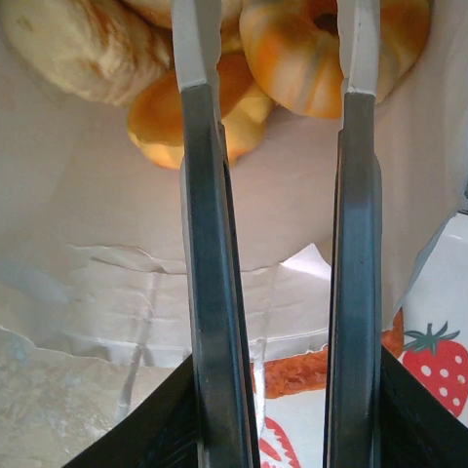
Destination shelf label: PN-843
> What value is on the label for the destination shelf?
PN-843
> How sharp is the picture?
Somewhat soft and grainy
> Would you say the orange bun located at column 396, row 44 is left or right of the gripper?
Right.
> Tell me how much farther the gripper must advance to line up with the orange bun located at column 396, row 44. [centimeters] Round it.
12 centimeters.
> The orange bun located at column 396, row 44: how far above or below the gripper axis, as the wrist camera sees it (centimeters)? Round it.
Up 7 centimeters.
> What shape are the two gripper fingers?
They are long, straight and narrow.
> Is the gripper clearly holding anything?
No, its fingers are apart and nothing is clearly gripped, though their tips reach over the bread-like items.
